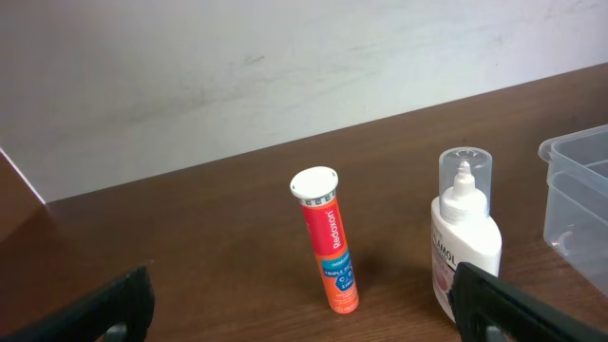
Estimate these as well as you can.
- left or right the white bottle: Right
- end effector to the white bottle axial: 0.09 metres
